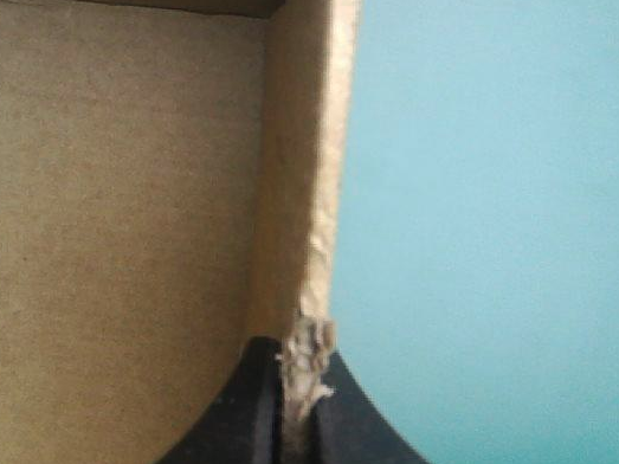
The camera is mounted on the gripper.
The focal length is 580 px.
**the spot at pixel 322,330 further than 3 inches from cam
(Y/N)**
Y

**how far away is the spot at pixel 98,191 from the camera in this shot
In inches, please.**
7.2

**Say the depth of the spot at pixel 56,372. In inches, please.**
7.5

